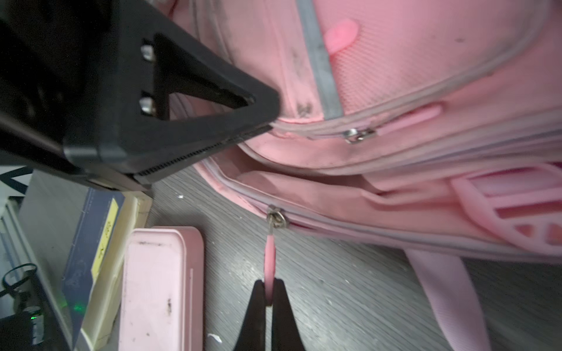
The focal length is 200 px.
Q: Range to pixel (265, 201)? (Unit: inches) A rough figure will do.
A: approx. 5 in
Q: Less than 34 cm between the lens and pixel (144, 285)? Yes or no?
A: yes
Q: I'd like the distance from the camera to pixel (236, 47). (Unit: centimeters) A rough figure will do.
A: approx. 11 cm
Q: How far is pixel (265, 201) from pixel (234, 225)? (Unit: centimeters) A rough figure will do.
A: approx. 8 cm
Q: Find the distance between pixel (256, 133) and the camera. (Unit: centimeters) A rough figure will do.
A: approx. 11 cm
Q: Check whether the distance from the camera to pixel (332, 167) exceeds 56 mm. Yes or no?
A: yes
